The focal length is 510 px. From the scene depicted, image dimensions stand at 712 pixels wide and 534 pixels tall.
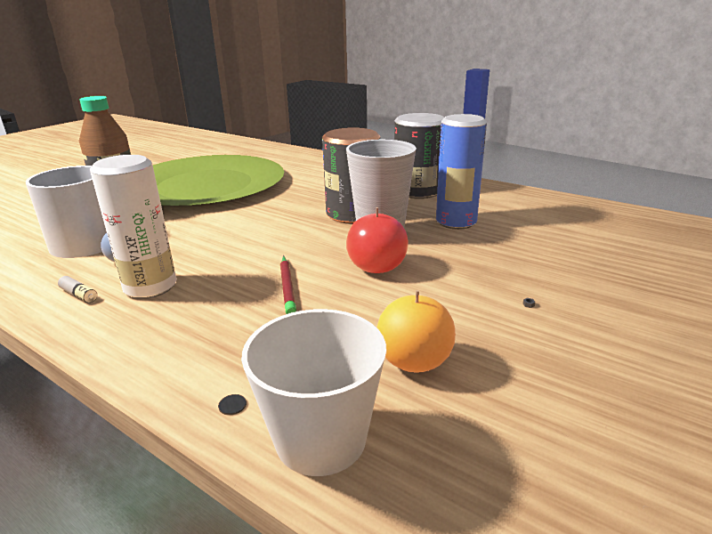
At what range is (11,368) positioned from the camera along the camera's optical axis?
1605 mm

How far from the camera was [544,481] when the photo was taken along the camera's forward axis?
30.9cm

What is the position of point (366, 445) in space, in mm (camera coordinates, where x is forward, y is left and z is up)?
(337, -7, -118)

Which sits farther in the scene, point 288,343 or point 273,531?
point 288,343

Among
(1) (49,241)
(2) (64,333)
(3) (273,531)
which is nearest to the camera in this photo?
(3) (273,531)

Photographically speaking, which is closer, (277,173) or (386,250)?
(386,250)

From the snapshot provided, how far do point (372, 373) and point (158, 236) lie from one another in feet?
0.985

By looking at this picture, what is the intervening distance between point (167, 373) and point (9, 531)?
1045 mm

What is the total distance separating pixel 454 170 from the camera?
0.609 meters

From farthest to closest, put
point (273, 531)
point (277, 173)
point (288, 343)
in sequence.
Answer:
point (277, 173)
point (288, 343)
point (273, 531)

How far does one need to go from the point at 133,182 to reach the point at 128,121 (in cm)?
94.4

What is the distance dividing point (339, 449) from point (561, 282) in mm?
324

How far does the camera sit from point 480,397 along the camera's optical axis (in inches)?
14.78

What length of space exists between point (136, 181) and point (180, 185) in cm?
36.6

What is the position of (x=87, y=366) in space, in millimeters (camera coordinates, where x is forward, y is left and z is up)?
(417, 220, -81)

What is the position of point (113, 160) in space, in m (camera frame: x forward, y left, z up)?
(0.470, 0.224, 0.098)

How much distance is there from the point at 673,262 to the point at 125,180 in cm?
56.6

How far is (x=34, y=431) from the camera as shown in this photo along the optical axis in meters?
1.365

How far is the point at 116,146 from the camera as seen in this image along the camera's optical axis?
63.5cm

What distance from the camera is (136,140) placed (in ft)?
3.608

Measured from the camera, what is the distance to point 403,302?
1.279 ft

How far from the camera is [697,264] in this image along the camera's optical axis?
21.66 inches
